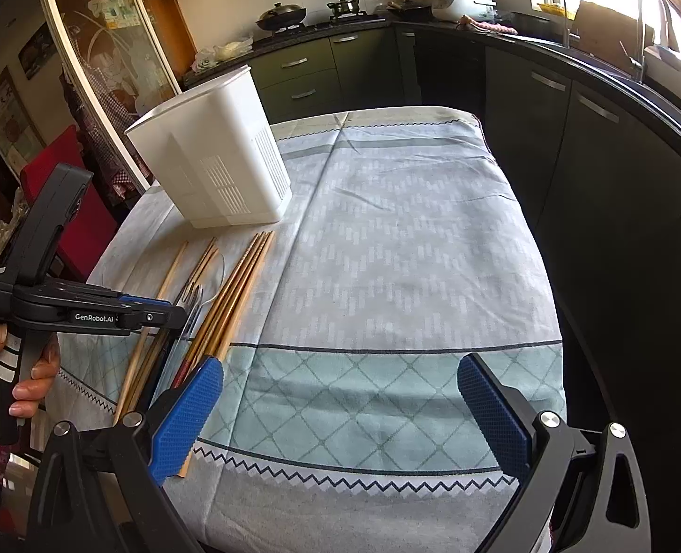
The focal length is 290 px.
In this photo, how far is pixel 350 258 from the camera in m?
0.247

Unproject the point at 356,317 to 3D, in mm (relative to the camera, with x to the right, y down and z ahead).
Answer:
(12, 31, 213)

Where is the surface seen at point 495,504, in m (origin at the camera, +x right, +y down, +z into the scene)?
(0.093, 0.136, 0.112)

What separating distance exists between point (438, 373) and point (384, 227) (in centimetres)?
14.1

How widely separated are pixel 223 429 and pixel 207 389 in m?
0.110

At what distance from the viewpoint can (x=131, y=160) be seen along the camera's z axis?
0.755 meters

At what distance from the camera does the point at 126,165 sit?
2.427 ft

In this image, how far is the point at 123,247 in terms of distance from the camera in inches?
14.25

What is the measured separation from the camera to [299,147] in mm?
393

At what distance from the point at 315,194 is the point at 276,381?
204 mm

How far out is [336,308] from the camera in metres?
0.220

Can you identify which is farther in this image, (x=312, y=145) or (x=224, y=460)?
(x=312, y=145)

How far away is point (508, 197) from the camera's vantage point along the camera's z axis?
0.254 metres

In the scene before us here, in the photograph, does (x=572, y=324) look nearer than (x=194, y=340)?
No

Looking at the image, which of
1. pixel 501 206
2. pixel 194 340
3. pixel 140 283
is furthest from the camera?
pixel 140 283

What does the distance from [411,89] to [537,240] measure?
3.890 ft

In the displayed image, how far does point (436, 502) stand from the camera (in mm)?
124

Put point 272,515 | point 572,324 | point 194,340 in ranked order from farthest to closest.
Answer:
point 572,324
point 194,340
point 272,515

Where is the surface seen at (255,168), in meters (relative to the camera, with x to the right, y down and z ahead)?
(-0.076, -0.098, 0.241)

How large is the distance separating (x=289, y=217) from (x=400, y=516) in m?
0.281

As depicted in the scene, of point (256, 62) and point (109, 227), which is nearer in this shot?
point (109, 227)

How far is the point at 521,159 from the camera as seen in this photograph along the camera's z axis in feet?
2.558

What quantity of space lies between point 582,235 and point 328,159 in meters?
0.736
